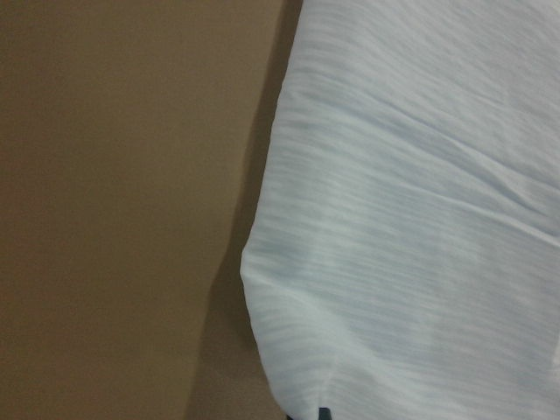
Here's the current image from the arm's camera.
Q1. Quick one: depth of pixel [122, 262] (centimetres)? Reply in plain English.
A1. The camera sees pixel [122, 262] at a depth of 16.0 cm.

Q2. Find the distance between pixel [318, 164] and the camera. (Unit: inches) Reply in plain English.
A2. The distance between the lens and pixel [318, 164] is 6.9 in.

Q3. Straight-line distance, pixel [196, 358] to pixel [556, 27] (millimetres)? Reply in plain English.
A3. The estimated distance from pixel [556, 27] to pixel [196, 358] is 243 mm.

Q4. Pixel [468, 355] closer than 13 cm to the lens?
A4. no

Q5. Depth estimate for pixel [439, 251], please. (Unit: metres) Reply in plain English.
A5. The camera is separated from pixel [439, 251] by 0.195 m.

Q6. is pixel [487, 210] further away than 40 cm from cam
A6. no

